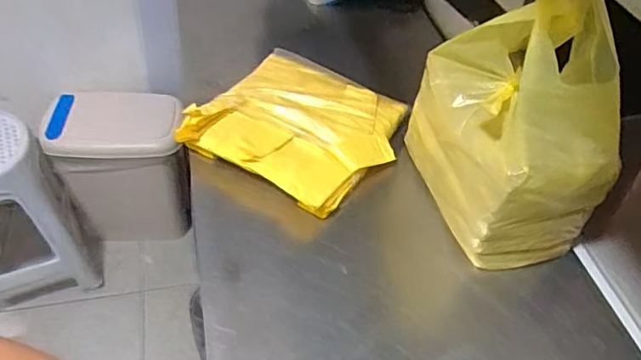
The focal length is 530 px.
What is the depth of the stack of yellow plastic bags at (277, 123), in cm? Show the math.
Endpoints: (191, 104), (352, 190)
Actual span ≈ 27.2 cm
Apparent span = √((352 − 191)² + (190 − 104)²) = 183 px
Depth = focal length × actual span ÷ apparent span = 530 × 27.2 ÷ 183 = 78.8 cm
